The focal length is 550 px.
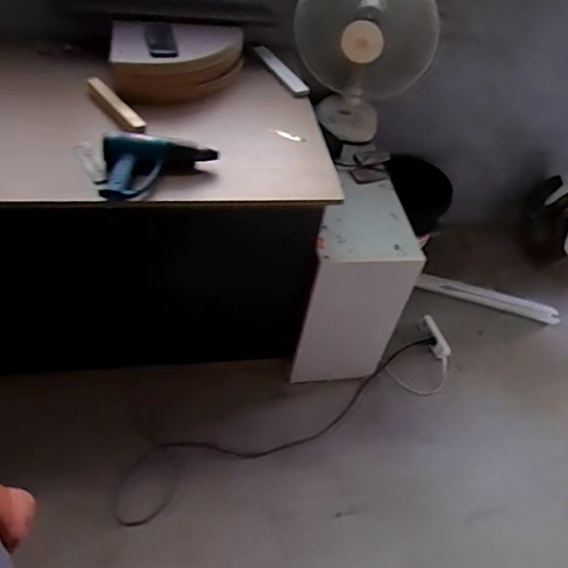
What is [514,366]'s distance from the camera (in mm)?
2011

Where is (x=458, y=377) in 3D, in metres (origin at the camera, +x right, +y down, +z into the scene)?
(0.641, 0.345, 2.029)

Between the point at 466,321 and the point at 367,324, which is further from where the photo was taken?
the point at 466,321

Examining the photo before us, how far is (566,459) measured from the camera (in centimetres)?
170.5

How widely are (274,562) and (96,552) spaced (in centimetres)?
46.4

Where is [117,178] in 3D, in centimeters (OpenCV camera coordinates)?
(-36.9, -23.4, 122.4)

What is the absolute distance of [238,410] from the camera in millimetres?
1736

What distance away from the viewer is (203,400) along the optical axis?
1728 mm

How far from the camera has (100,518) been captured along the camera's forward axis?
4.853 ft

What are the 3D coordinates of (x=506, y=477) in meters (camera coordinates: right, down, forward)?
(0.662, 0.576, 1.643)

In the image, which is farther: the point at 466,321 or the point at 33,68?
the point at 466,321

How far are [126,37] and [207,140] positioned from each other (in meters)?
0.367

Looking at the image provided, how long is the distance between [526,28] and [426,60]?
49.5 cm

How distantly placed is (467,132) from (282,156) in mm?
807

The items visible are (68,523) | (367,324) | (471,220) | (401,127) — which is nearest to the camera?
(68,523)

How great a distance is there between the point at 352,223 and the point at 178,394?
29.73 inches

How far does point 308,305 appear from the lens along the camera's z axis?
1.574 meters

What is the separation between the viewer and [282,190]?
1308 millimetres

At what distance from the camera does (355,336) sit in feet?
5.619

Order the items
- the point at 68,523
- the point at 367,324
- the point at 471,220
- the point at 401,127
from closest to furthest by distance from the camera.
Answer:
1. the point at 68,523
2. the point at 367,324
3. the point at 401,127
4. the point at 471,220

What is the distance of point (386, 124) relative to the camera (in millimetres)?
1897

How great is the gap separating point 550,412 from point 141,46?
5.503ft

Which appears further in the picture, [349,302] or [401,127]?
[401,127]
